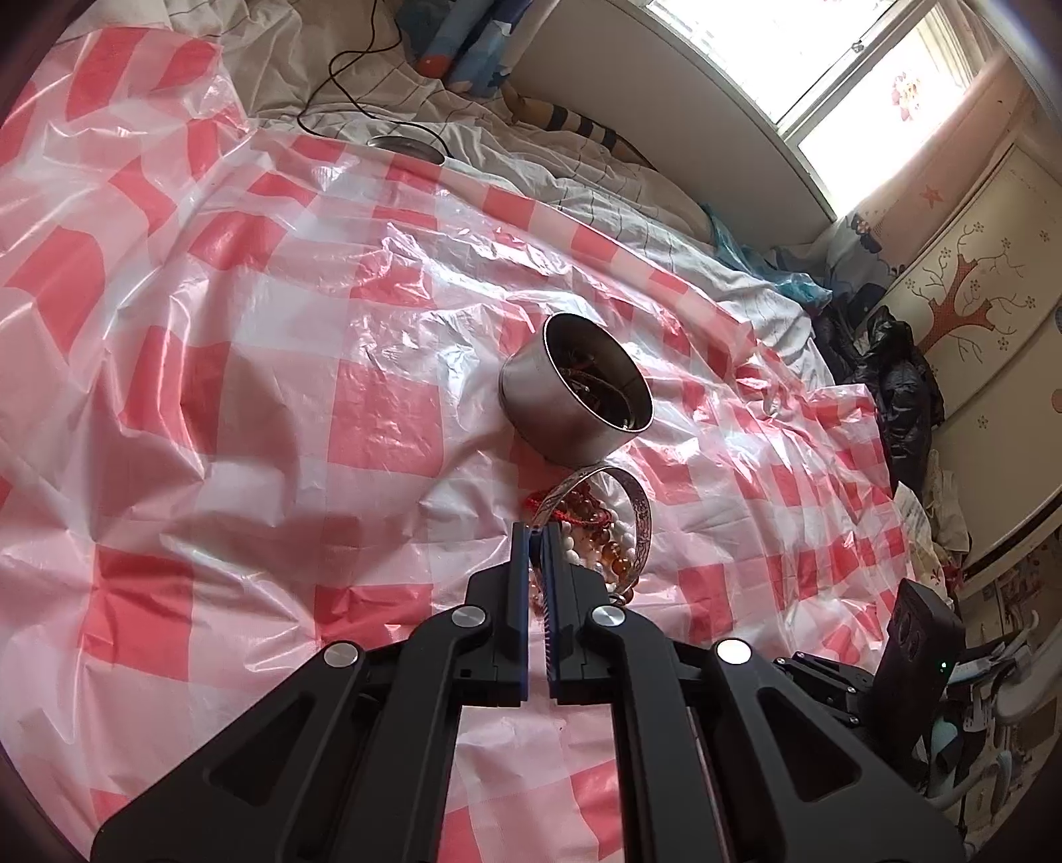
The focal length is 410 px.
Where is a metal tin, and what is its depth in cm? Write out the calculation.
Location: (551, 417)
Edges: (524, 345), (625, 443)
Apparent span = √((625 - 524)² + (443 - 345)²) = 141 px
Real span ≈ 8.7 cm
Distance = focal length × real span / apparent span = 410 × 8.7 / 141 = 25.3 cm
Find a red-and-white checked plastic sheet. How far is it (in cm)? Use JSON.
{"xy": [259, 451], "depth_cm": 14.9}
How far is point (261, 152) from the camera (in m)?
0.253
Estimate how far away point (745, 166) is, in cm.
87.3
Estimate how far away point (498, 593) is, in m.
0.089
